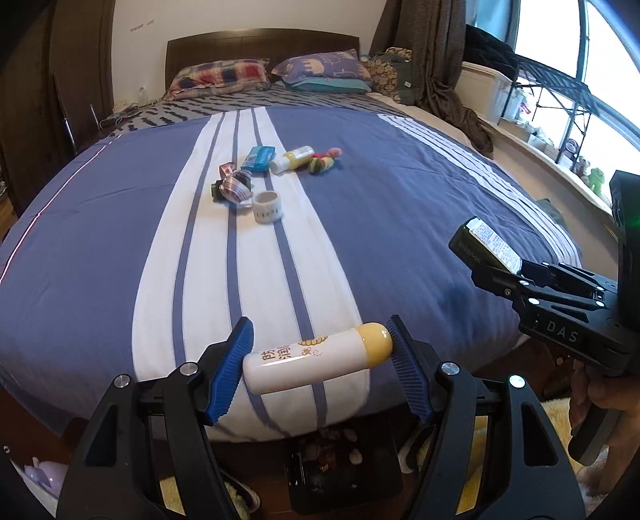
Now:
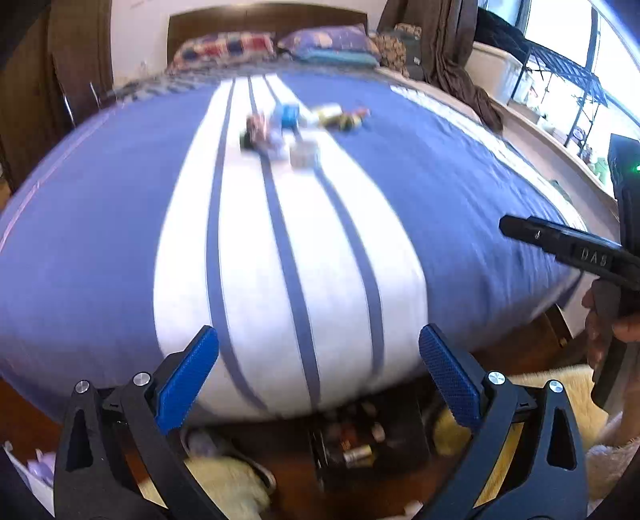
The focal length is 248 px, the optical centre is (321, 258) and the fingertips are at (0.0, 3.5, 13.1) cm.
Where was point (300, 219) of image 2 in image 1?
[251, 273]
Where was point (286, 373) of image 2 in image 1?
[239, 407]
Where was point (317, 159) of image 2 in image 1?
[278, 210]
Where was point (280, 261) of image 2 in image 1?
[230, 315]
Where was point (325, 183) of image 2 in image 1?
[281, 235]
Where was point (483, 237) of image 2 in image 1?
[439, 281]
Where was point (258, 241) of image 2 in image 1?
[214, 294]
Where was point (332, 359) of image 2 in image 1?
[276, 396]
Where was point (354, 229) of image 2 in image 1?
[297, 283]
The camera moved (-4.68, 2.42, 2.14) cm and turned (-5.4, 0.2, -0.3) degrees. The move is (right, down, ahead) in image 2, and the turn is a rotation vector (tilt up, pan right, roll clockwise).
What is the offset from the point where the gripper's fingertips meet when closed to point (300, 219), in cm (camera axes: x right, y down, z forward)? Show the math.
Match in image 1: (251, 273)
Lens distortion: small
Corrected for the turn = (251, 273) rotated by (5.4, -0.2, 0.3) degrees = (250, 249)
Shift in x = 250 − 300 = -50 px
Pixels from centre = 250 − 321 = -71 px
Depth = (focal length × move right − pixels from centre × move ahead) / shift = (248 × (-4.68) − (-71) × 2.14) / (-50) = (-1160.64 − (-151.94)) / (-50) = -1008.7 / (-50) = 20.2 cm
Right of the camera = (x − centre x) × depth / focal length = (300 − 321) × 20.2 / 248 = -1.7 cm
Down from the camera = (y − centre y) × depth / focal length = (219 − 258) × 20.2 / 248 = -3.2 cm
From the fingertips = (right, down, depth) − fingertips = (-1.7, -3.2, 20.2) − (0.0, 3.5, 13.1) = (-1.7, -6.7, 7.1) cm
Would the fingertips close on that exact spot? no
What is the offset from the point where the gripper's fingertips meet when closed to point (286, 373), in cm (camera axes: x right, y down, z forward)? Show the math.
Match in image 1: (239, 407)
Lens distortion: too large to triangulate
Depth ≈ 16.2 cm
Right of the camera ≈ -2.5 cm
Down from the camera ≈ 8.1 cm
From the fingertips = (right, down, depth) − fingertips = (-2.5, 8.1, 16.2) − (0.0, 3.5, 13.1) = (-2.5, 4.6, 3.1) cm
Would the fingertips close on that exact spot? no
